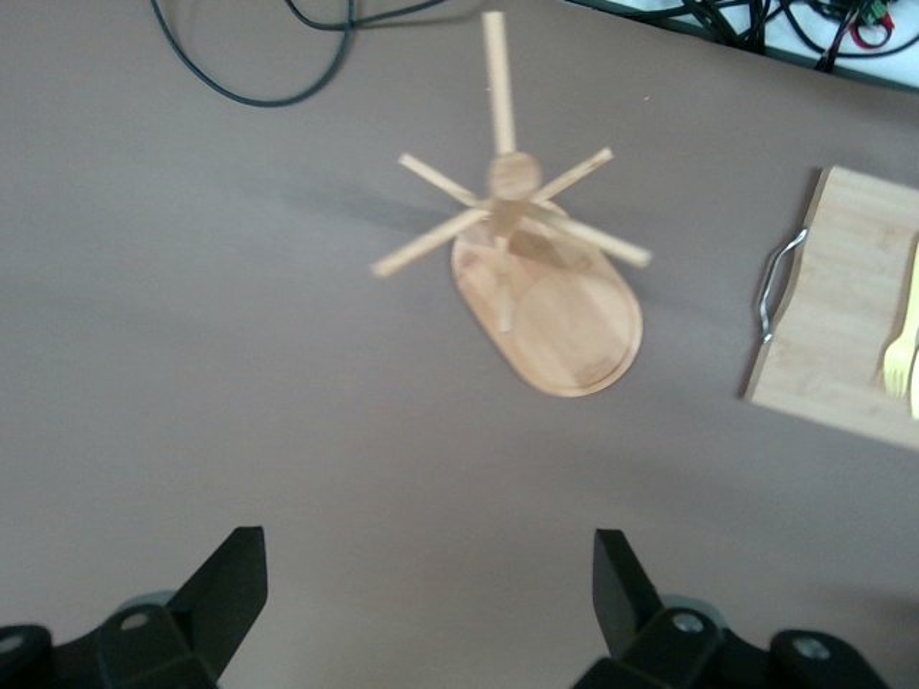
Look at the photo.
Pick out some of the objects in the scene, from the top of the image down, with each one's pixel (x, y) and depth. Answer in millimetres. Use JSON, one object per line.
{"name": "wooden tray", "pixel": [842, 303], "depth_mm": 538}
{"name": "wooden tray", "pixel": [576, 329], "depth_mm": 558}

